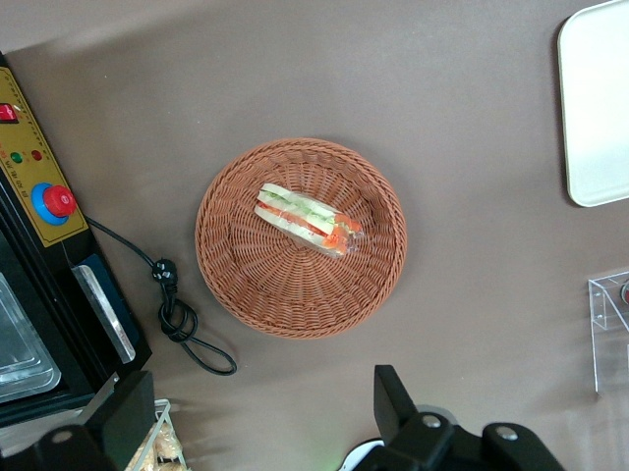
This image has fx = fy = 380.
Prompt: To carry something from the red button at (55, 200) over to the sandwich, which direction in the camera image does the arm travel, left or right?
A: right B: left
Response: A

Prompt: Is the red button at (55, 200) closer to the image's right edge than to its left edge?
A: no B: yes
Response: A

